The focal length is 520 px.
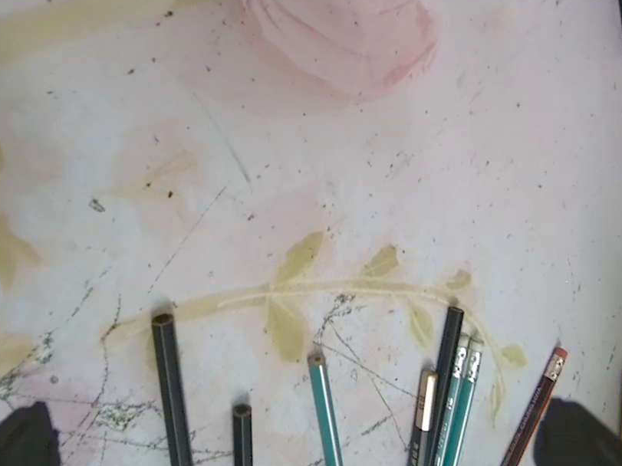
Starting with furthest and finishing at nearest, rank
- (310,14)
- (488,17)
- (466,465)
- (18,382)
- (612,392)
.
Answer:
(612,392) → (466,465) → (488,17) → (310,14) → (18,382)

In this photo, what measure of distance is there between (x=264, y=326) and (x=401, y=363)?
3.26 inches

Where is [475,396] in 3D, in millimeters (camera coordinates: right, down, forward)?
(89, 80, 300)

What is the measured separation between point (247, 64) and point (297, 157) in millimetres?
39

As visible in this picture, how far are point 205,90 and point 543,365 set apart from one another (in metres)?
0.273

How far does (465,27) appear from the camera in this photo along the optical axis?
23.3 cm

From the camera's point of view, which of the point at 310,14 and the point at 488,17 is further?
the point at 488,17

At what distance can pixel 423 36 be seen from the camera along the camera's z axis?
21.8 cm

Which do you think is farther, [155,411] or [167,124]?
[155,411]

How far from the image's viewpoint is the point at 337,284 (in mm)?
221

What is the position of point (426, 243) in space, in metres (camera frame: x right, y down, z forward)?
(0.054, 0.003, 0.249)

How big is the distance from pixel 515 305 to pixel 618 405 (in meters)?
0.176

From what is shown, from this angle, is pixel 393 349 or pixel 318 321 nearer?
pixel 318 321

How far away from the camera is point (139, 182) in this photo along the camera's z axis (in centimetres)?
16.2

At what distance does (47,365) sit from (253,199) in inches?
3.16

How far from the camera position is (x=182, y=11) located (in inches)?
6.12

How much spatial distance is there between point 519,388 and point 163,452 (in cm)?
22.0

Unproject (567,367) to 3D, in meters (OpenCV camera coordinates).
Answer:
(0.165, 0.078, 0.356)

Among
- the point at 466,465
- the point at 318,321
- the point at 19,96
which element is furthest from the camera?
the point at 466,465

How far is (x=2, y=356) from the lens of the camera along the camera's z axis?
0.152 meters

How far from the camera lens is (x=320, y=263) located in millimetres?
213

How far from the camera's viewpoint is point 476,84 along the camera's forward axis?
24.6 centimetres

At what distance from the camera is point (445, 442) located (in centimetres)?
27.9
